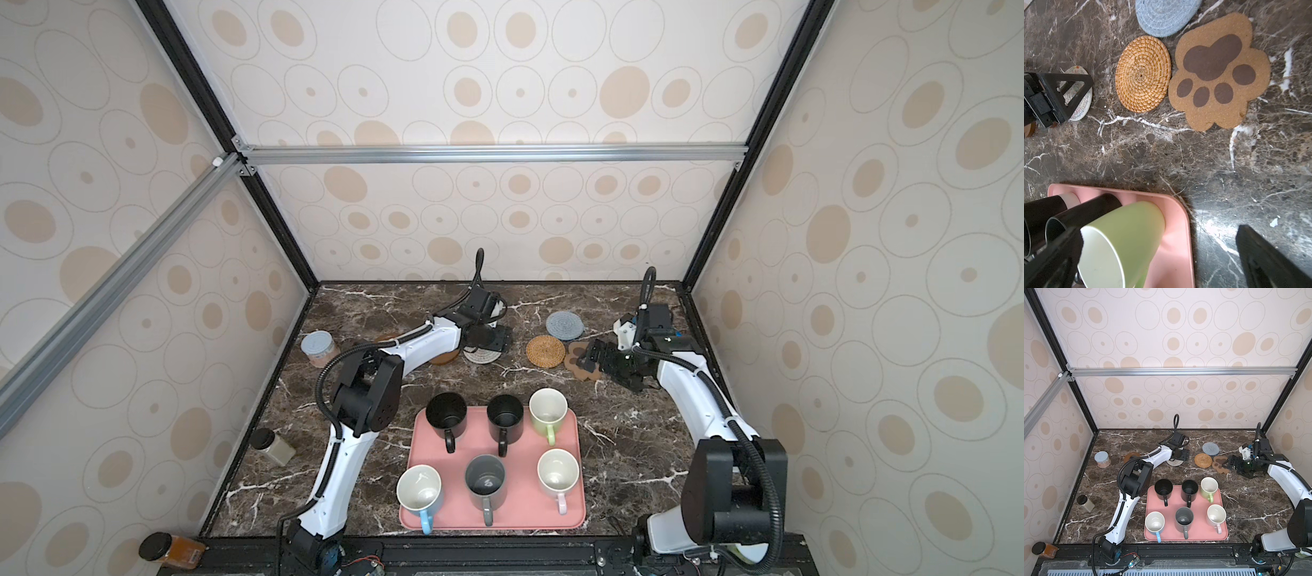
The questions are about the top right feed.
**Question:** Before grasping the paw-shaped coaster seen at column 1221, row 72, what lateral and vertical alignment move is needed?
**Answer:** In the plane at right angles to the fingers, the tool must move to align with the paw-shaped coaster seen at column 1221, row 72 by 7.6 centimeters right and 7.1 centimeters up.

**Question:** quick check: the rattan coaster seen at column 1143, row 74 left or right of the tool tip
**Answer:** The lateral correction needed for the rattan coaster seen at column 1143, row 74 is to the left.

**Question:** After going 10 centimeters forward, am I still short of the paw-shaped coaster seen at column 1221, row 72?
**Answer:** Yes.

